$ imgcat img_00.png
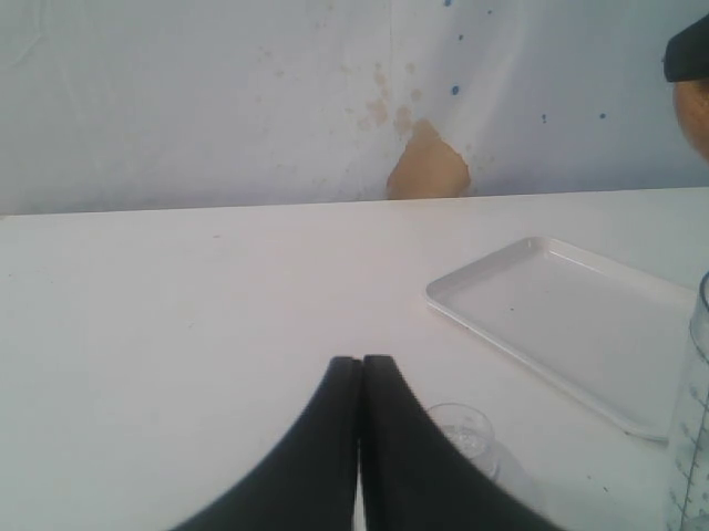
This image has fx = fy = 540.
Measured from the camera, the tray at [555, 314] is 46.7 centimetres away.
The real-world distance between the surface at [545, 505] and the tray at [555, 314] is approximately 19.5 centimetres.
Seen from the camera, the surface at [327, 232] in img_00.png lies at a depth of 64.7 centimetres.
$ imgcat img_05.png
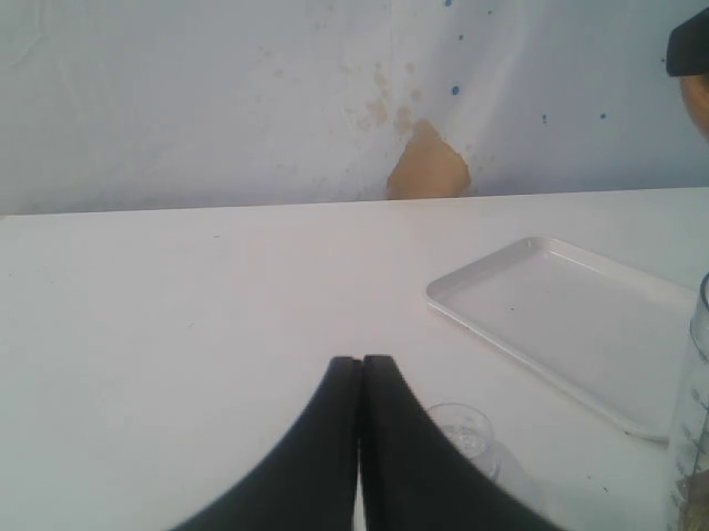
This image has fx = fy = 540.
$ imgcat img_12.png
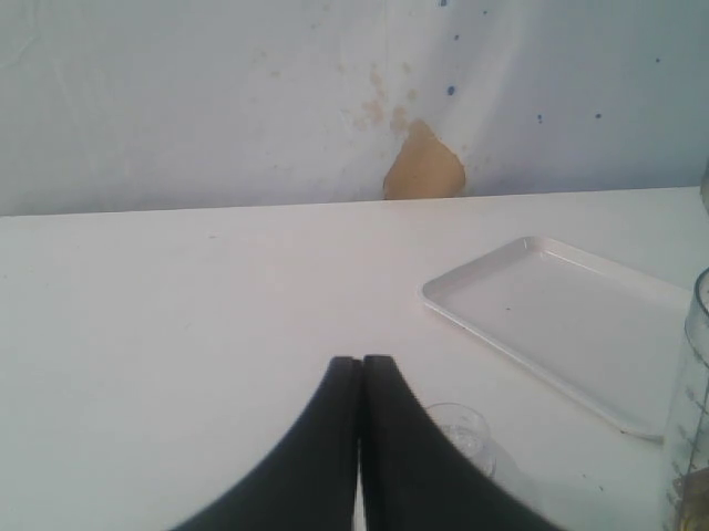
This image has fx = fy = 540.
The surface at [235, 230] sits 67.1 centimetres from the camera.
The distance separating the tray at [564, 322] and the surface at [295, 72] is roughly 44.2 centimetres.
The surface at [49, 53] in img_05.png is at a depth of 67.2 centimetres.
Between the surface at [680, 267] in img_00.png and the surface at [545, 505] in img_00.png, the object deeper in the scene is the surface at [680, 267] in img_00.png.
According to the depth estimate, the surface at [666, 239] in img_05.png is 57.6 centimetres from the camera.
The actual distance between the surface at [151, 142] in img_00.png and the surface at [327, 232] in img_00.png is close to 27.6 centimetres.
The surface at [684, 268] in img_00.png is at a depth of 52.0 centimetres.
